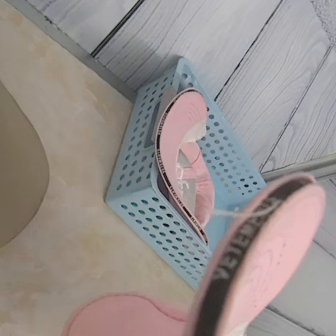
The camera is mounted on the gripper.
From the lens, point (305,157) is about 82 centimeters away.
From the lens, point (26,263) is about 41 centimeters away.
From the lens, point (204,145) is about 64 centimeters away.
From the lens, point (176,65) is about 58 centimeters away.
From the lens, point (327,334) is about 73 centimeters away.
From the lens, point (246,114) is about 70 centimeters away.
